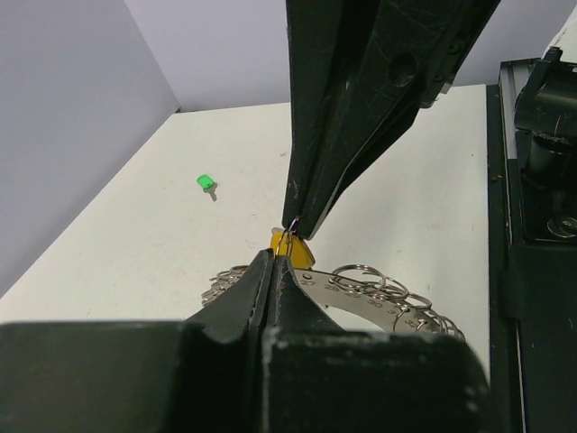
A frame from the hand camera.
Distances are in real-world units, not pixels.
Input: how far apart the point at 442,277 and the point at 279,89
Output: 58.0 cm
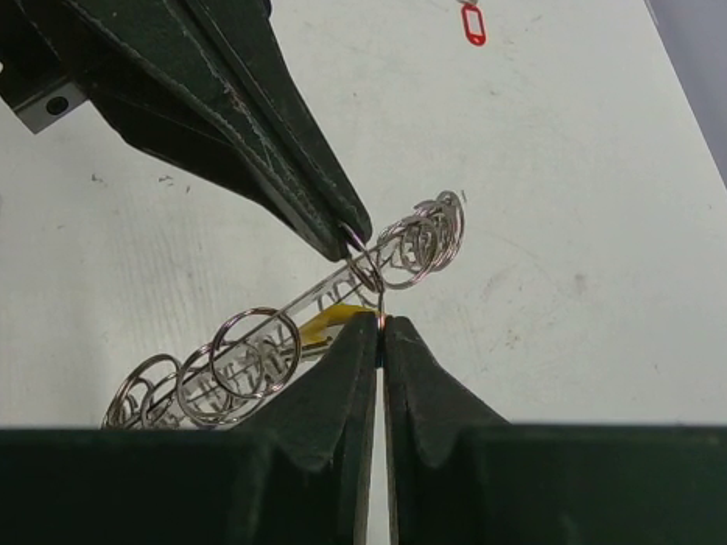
Input: how far apart the point at 477,346 and the point at 385,539
Output: 15.4 cm
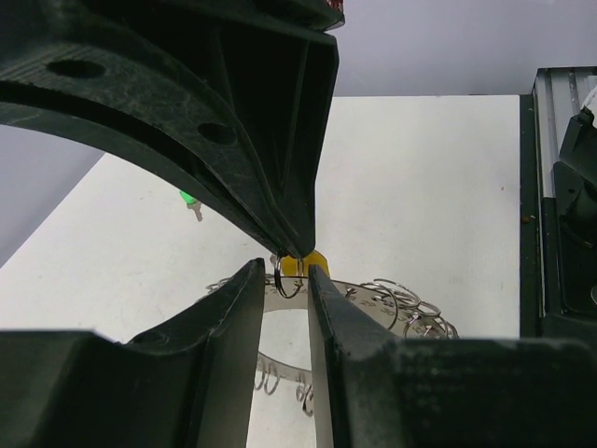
Input: how far apart the point at 519,44 and the point at 212,179
Output: 60.0 cm
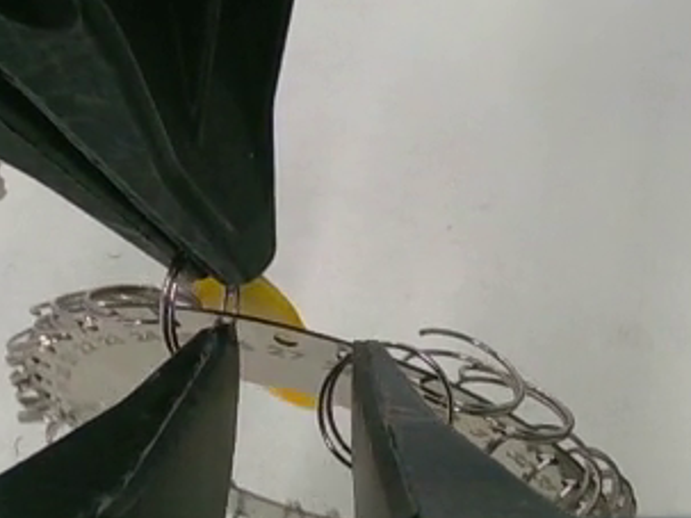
Input: how far apart the point at 279,439 and the point at 163,505
Output: 30.8 cm
